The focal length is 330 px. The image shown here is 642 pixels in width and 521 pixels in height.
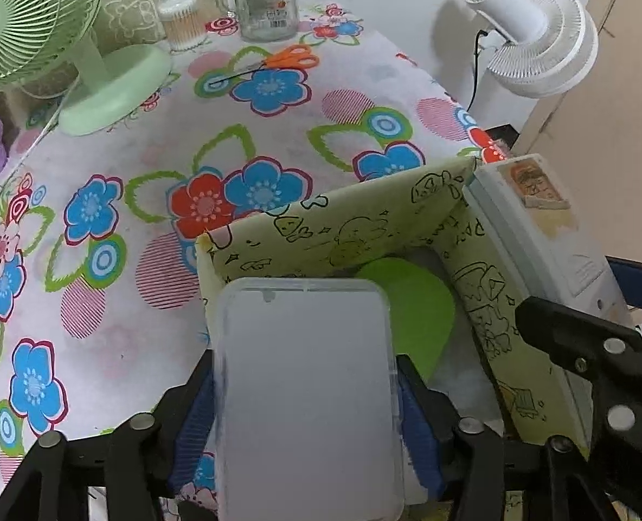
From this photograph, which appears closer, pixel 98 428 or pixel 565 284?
pixel 565 284

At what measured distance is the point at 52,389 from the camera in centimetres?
19.9

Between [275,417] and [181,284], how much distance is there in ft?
0.577

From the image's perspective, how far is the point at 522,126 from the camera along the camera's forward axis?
44.67 inches

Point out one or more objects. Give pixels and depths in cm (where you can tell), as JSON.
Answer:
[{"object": "flowered tablecloth", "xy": [140, 153], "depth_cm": 29.0}, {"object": "green desk fan", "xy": [8, 1]}, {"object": "remote", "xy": [547, 239], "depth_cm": 10.3}, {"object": "clear plastic case", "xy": [307, 403]}, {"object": "green cartoon-print storage box", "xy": [357, 224], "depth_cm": 16.6}, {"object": "white fan", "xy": [534, 39], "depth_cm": 43.0}]

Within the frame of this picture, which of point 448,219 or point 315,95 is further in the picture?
point 315,95

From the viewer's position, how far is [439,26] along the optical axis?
59.3 centimetres

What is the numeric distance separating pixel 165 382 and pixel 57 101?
1.538 ft

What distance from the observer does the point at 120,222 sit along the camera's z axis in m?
0.259

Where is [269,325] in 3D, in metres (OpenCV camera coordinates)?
(-0.015, 0.020, 0.098)

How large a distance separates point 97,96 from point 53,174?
0.111 metres

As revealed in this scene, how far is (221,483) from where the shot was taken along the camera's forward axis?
8.3 centimetres

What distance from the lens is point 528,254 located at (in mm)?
104

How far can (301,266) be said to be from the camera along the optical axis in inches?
7.20

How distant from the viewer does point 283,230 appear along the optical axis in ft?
0.490

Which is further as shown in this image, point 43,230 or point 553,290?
point 43,230

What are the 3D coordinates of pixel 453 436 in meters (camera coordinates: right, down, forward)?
(0.034, 0.044, 0.072)

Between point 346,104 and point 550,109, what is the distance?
1110 millimetres
